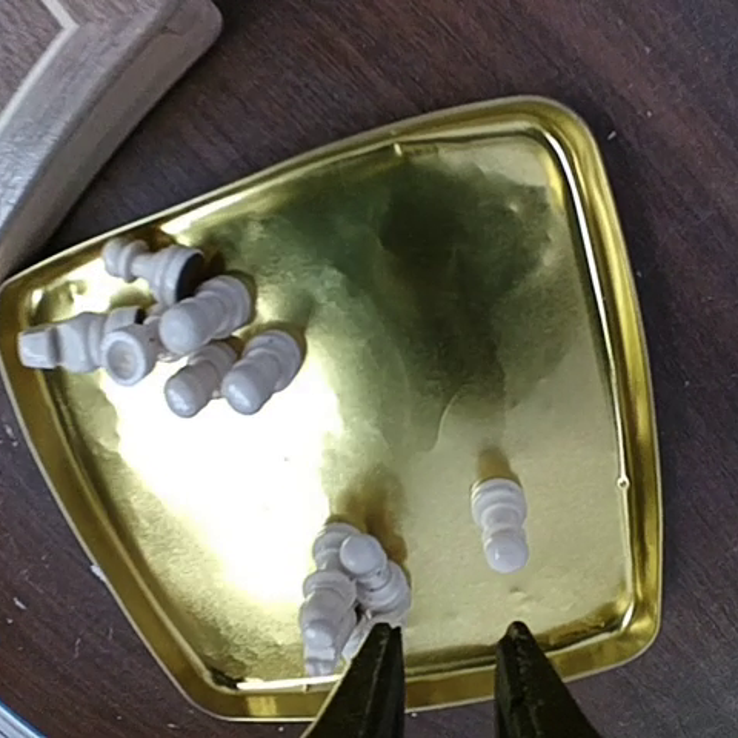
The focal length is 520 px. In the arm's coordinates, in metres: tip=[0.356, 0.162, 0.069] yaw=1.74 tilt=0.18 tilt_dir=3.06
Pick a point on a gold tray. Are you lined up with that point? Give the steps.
Gold tray: at (443, 254)
Spot straight below the gripper: (437, 505)
Gap right in the image ≈ 0.003 m
Gap up in the image ≈ 0.071 m
Image right, in the arm's axes = (cos(yaw), sin(yaw)) = (cos(1.74), sin(1.74)) = (-0.168, 0.986)
Image up, in the arm's axes = (-sin(yaw), cos(yaw)) = (-0.986, -0.168)
Move = gap right × image right + gap up × image up = 0.003 × (-0.168, 0.986) + 0.071 × (-0.986, -0.168) = (-0.071, -0.009) m
Goal = tip + move = (0.356, 0.162) + (-0.071, -0.009) = (0.285, 0.153) m
Length of the move = √((-0.071)² + (-0.009)²) = 0.072 m
Lined up (within 0.02 m)? 0.072 ≥ 0.02, so no
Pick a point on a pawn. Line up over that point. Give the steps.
Pawn: at (171, 269)
Spot straight below the gripper: (437, 505)
Gap right in the image ≈ -0.063 m
Gap up in the image ≈ 0.072 m
Image right, in the arm's axes = (cos(yaw), sin(yaw)) = (cos(1.74), sin(1.74)) = (-0.168, 0.986)
Image up, in the arm's axes = (-sin(yaw), cos(yaw)) = (-0.986, -0.168)
Move = gap right × image right + gap up × image up = -0.063 × (-0.168, 0.986) + 0.072 × (-0.986, -0.168) = (-0.060, -0.074) m
Goal = tip + move = (0.356, 0.162) + (-0.060, -0.074) = (0.296, 0.088) m
Length of the move = √((-0.060)² + (-0.074)²) = 0.095 m
Lined up before moving (within 0.02 m)? 0.095 ≥ 0.02, so no
